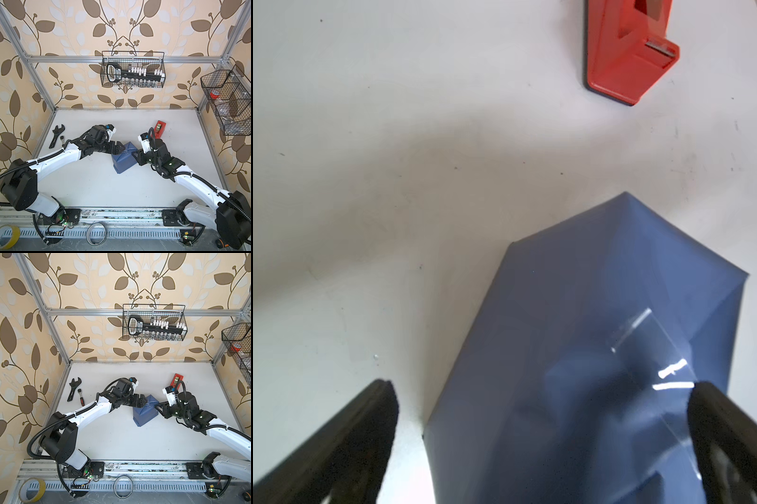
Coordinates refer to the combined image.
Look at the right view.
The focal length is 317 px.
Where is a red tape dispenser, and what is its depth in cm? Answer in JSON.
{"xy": [625, 35], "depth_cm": 25.9}
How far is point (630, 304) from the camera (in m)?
0.116
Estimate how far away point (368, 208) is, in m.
0.200
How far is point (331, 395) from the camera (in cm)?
17.7
